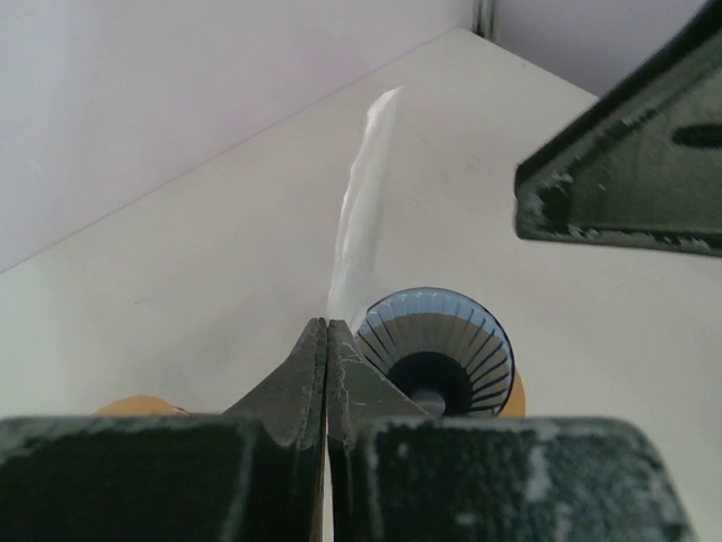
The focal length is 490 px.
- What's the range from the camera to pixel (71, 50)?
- Roughly 20.4 inches
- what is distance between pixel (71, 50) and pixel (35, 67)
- Roughly 1.7 inches
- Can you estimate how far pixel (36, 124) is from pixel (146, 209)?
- Roughly 6.6 inches
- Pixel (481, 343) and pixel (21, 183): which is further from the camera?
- Pixel (21, 183)
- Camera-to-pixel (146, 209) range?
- Roughly 26.0 inches
